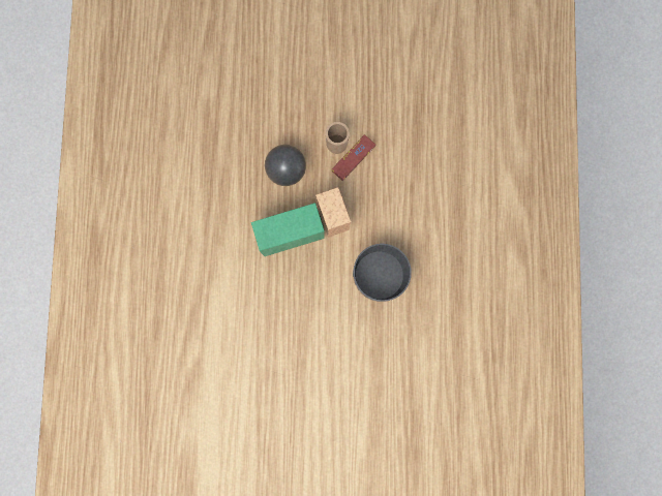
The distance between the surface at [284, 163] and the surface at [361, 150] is 5.4 inches.
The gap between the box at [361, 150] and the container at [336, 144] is 0.3 inches.
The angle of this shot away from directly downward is 7 deg.
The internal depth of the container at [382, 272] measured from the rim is 2.2 inches.
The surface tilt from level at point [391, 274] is 0 deg.
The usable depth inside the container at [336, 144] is 2.2 inches.
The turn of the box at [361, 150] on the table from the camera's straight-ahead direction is 40 deg.
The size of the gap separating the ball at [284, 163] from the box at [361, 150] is 1.7 inches.
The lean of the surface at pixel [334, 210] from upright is 90 deg.
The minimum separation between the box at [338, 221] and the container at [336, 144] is 2.9 inches.
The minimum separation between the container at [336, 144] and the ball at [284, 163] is 1.7 inches.
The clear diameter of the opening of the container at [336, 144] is 1.2 inches.
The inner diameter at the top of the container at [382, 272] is 3.3 inches.
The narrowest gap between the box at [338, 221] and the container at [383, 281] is 1.7 inches.
